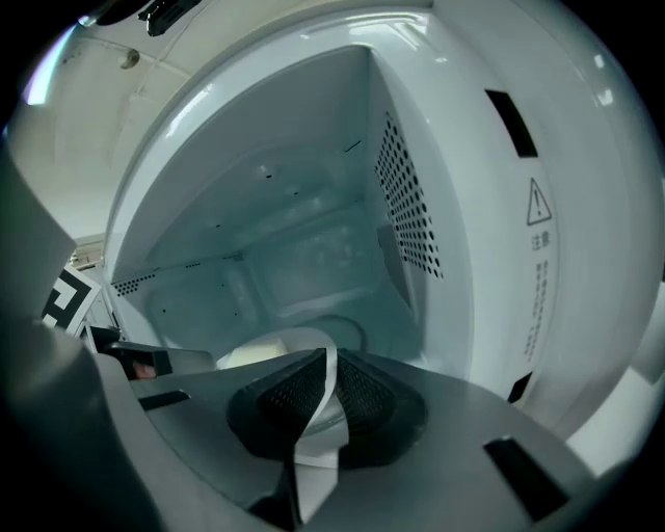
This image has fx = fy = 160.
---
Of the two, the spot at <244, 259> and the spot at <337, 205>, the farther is the spot at <244, 259>.
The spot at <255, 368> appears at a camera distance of 3 inches.
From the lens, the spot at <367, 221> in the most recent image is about 10 inches away.
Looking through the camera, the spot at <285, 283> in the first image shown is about 13 inches away.
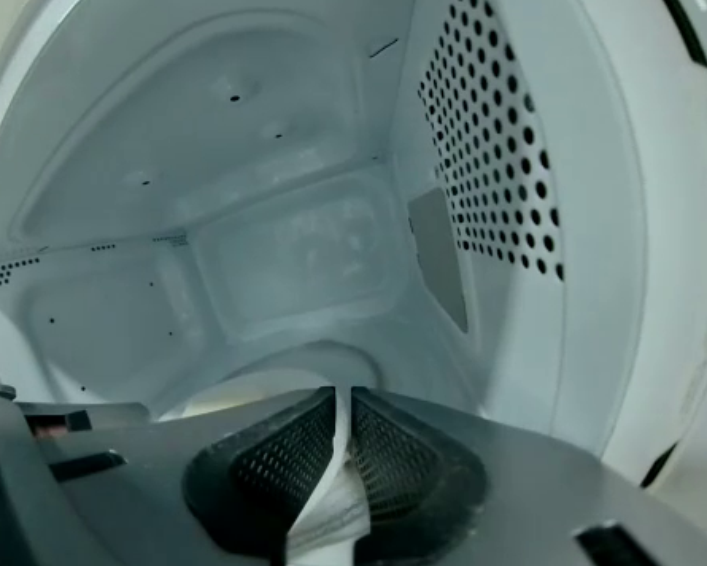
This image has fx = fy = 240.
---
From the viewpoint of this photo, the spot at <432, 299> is 7 inches away.
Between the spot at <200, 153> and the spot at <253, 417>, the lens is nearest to the spot at <253, 417>.
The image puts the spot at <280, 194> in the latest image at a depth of 10 inches.
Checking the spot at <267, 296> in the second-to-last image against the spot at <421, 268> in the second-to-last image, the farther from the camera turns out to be the spot at <267, 296> in the second-to-last image.
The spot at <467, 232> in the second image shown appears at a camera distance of 3 inches.
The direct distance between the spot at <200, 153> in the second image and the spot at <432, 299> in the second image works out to 8 inches.
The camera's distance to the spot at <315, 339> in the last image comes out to 11 inches.
